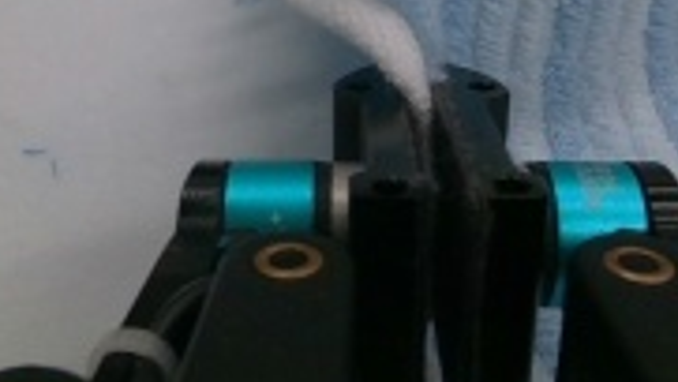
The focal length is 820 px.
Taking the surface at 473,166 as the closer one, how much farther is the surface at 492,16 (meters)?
0.031
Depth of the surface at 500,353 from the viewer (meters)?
0.081
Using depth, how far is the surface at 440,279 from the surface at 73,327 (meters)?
0.051
